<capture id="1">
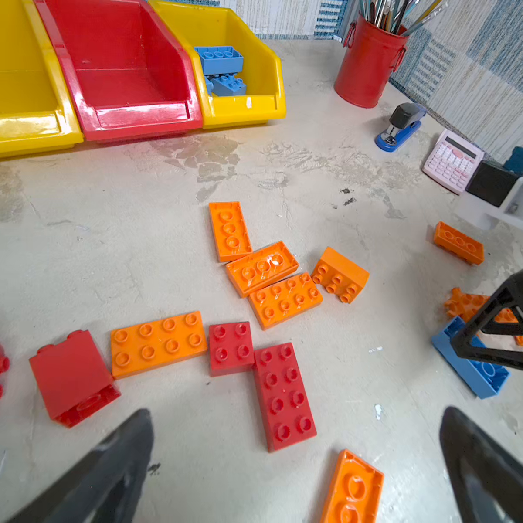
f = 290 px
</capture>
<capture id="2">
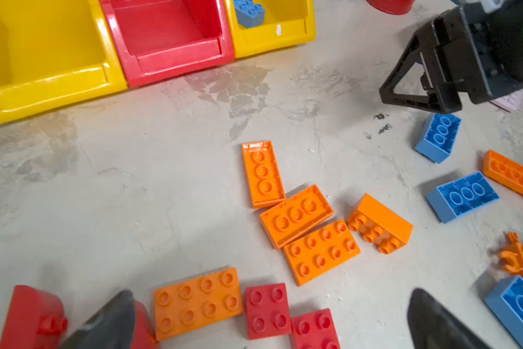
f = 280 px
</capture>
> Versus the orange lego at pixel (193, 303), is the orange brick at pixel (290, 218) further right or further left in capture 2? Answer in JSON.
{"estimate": "right"}
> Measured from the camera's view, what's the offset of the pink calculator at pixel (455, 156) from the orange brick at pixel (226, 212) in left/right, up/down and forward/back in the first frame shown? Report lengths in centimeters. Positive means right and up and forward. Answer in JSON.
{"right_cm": 35.1, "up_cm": 11.7, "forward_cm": 20.4}
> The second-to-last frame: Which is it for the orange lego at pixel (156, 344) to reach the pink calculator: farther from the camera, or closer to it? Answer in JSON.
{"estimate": "farther"}
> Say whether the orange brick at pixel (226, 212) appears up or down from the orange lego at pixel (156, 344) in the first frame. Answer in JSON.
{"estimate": "up"}
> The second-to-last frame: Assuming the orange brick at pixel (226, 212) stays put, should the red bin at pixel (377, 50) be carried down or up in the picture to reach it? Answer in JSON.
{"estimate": "down"}
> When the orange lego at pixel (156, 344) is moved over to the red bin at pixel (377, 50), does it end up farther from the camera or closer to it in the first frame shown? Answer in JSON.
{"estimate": "farther"}
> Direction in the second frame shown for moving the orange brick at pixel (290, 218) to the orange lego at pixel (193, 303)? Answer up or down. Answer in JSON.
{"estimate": "down"}
